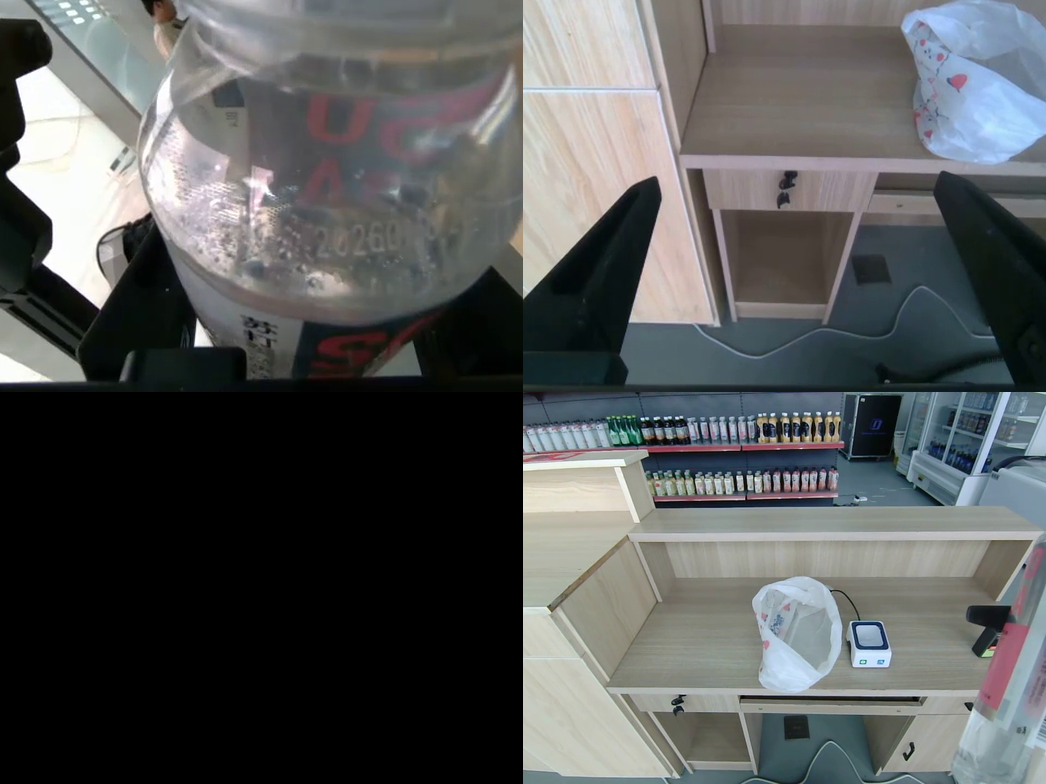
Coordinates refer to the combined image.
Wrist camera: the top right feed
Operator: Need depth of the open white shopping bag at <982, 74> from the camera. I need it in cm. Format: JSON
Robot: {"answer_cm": 47.4}
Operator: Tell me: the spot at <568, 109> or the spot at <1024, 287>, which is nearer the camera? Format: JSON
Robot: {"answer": "spot at <1024, 287>"}
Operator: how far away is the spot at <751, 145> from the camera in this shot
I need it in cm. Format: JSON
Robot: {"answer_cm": 52.2}
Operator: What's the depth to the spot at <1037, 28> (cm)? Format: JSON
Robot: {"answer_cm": 56.2}
